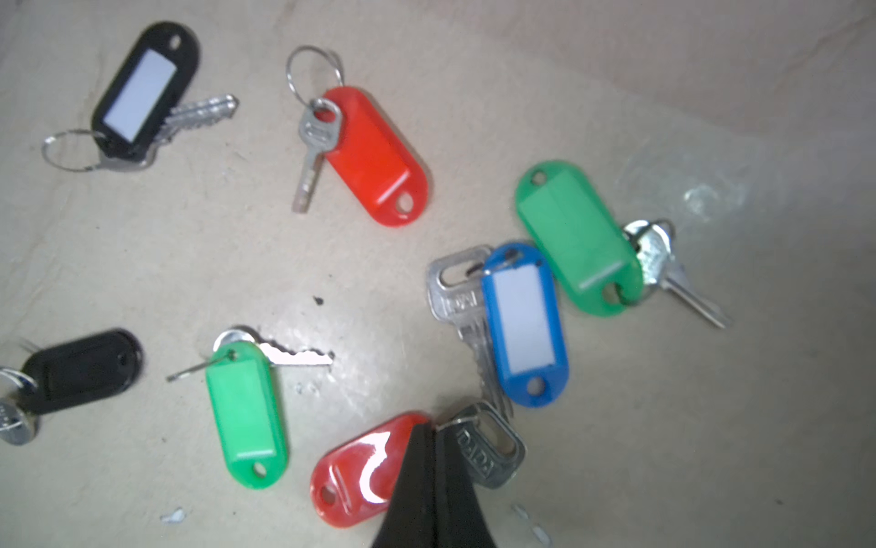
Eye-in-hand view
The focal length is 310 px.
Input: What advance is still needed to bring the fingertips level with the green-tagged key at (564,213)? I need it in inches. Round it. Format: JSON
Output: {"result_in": 1}
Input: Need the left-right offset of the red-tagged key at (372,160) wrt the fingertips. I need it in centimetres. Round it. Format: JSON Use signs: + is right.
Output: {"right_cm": -2}
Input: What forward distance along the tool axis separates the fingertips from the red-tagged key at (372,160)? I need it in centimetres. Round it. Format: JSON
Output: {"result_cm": 4}
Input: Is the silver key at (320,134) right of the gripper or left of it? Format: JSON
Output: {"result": "left"}
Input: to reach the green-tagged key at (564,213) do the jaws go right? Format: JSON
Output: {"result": true}
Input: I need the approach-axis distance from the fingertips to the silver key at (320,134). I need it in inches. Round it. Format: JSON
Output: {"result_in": 2}
